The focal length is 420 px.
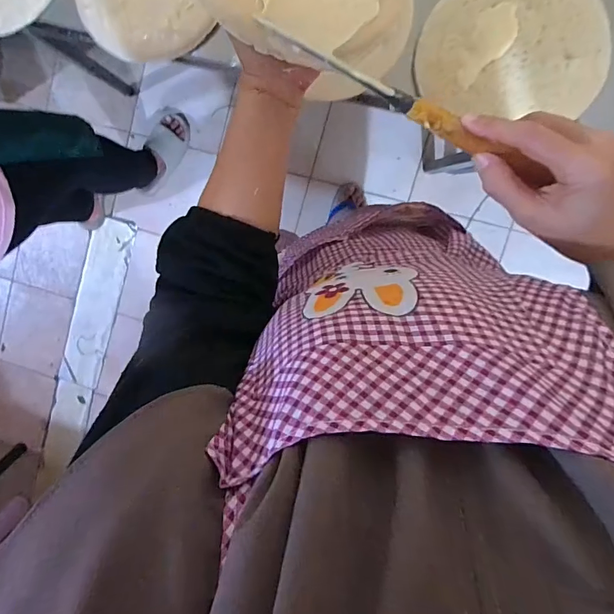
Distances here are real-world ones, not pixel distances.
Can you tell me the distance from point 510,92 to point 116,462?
0.537 metres

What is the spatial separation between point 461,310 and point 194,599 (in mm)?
167

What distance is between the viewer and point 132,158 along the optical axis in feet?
3.287

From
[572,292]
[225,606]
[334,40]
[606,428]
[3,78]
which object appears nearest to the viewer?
[225,606]

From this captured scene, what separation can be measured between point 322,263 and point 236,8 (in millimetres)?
243

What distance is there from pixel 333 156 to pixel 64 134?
0.787 meters

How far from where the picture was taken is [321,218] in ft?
4.270

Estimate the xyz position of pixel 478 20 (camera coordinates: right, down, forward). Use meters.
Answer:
(0.194, -0.335, 0.473)

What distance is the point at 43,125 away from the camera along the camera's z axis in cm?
64.3

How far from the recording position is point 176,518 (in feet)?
0.529

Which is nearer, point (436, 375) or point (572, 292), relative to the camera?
point (436, 375)

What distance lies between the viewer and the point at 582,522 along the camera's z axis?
17.3cm

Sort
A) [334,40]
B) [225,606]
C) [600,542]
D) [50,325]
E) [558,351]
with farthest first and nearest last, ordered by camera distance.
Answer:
[50,325]
[334,40]
[558,351]
[600,542]
[225,606]

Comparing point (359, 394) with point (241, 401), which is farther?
point (241, 401)

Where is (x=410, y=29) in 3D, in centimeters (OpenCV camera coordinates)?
(12.0, -33.4, 47.3)

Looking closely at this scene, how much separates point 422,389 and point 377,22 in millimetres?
293

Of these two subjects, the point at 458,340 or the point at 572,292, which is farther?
the point at 572,292

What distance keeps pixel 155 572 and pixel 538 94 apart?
1.874 ft

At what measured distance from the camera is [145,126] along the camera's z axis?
3.970ft

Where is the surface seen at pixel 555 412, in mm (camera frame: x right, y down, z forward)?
(89, 35, 187)

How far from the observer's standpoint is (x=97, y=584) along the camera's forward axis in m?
0.144

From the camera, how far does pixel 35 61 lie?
3.822ft

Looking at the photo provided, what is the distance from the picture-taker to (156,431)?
0.183 metres
